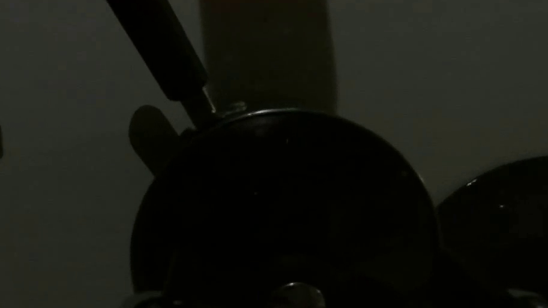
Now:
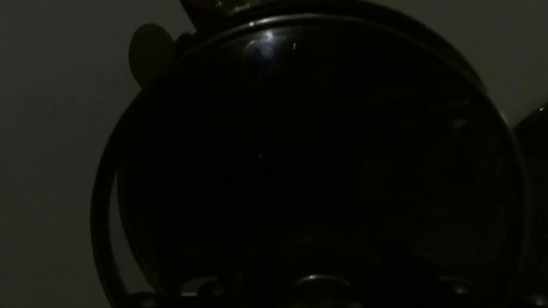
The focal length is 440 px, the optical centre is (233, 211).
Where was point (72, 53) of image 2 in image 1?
[85, 125]
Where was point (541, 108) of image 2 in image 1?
[465, 187]
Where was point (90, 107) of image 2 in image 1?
[97, 170]
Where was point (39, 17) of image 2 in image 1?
[59, 96]
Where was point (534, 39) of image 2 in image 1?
[458, 134]
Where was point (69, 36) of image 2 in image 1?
[84, 112]
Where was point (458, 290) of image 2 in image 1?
on the gripper
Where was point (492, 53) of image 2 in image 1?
[426, 142]
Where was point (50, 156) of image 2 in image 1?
[58, 209]
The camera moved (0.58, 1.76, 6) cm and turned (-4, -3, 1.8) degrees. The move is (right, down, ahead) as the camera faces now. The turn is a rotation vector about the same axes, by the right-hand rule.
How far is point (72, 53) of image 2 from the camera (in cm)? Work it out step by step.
In image 1: (85, 125)
Lens distortion: small
Corrected for the turn = (85, 125) rotated by (4, 3, -1.8) degrees = (105, 99)
Disparity in y = 99 - 53 = 46 px
Pixels from centre = 99 - 211 = -112 px
Depth = (focal length * move down - pixels from centre * move ahead) / disparity = (440 * 1.76 - (-112) * 6) / 46 = (774.4 - (-672)) / 46 = 1446.4 / 46 = 31.4 cm
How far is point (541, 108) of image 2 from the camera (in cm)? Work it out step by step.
In image 1: (465, 187)
Lens distortion: small
Corrected for the turn = (465, 187) rotated by (4, 3, -1.8) degrees = (496, 147)
Disparity in x = 496 - 541 = -45 px
Pixels from centre = 496 - 233 = 263 px
Depth = (focal length * move right - pixels from centre * move ahead) / disparity = (440 * 0.58 - 263 * 6) / (-45) = (255.2 - 1578) / (-45) = -1322.8 / (-45) = 29.4 cm
